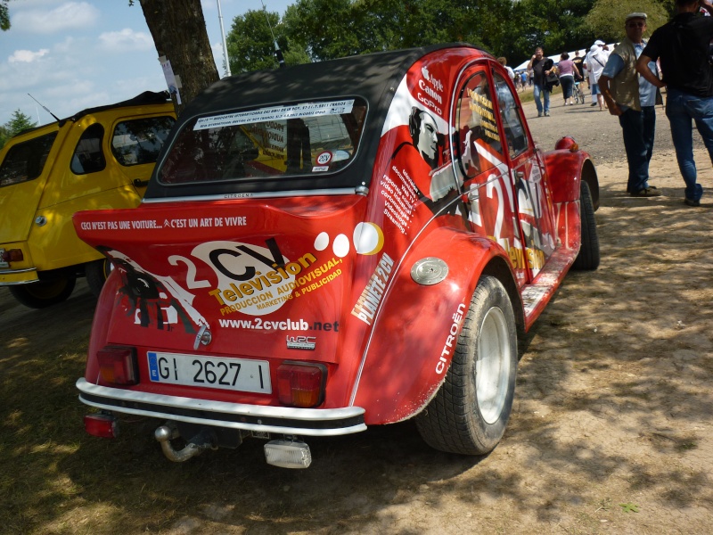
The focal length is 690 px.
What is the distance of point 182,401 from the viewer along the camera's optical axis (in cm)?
305

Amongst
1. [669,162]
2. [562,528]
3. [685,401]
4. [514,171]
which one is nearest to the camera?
[562,528]

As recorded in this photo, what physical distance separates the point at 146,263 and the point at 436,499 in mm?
1682

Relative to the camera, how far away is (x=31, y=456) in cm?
416

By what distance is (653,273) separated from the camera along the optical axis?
5.71m

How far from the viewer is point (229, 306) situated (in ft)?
10.1

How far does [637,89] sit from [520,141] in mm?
3723

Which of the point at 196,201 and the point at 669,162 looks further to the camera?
the point at 669,162

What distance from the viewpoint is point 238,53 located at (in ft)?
246

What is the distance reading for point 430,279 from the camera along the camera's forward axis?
315 cm

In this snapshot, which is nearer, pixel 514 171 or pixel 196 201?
pixel 196 201

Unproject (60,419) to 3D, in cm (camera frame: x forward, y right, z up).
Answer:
(463, -199, -102)

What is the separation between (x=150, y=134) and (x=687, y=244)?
19.7ft

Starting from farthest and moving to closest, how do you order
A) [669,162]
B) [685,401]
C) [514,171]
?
[669,162] > [514,171] > [685,401]

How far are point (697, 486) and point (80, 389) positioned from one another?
285 cm

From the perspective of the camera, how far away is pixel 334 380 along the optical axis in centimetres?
289

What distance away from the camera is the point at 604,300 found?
527 cm

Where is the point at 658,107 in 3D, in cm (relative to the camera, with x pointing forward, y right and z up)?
(1752, 767, 407)

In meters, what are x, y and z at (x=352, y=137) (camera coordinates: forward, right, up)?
(3.56, -0.02, 0.67)

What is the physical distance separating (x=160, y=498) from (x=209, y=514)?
338 mm

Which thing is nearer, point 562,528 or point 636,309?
point 562,528

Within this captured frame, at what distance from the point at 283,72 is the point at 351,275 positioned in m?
1.83

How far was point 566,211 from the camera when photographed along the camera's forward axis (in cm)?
555
